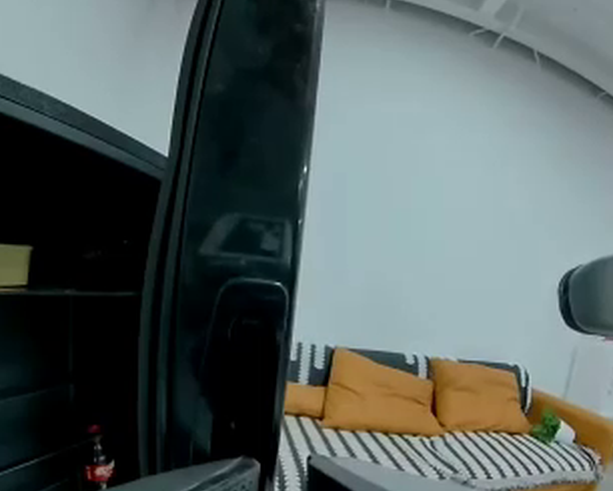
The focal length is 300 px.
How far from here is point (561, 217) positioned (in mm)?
1697

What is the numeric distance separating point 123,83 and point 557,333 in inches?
118.32

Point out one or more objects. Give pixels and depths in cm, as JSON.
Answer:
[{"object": "small bottle", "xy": [101, 465], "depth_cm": 37.5}]

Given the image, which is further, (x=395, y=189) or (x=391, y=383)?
(x=395, y=189)

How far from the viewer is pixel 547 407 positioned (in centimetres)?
117.0

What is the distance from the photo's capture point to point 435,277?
1.570m

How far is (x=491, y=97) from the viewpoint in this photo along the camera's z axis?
172.3cm

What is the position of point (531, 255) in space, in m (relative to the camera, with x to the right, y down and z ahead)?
(1.377, 0.011, 1.646)

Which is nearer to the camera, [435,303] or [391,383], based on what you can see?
[391,383]

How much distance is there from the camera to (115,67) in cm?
136.9

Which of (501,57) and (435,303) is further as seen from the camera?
(501,57)

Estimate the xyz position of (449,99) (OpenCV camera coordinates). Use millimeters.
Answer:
(839, -885, 1689)

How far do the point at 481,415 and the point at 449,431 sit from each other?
0.646 ft

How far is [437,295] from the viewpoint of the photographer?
1.559 metres

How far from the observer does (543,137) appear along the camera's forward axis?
173.9 cm

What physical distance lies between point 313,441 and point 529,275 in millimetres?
1608

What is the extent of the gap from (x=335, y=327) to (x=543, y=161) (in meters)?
1.724

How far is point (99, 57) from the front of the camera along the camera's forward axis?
121.4 centimetres
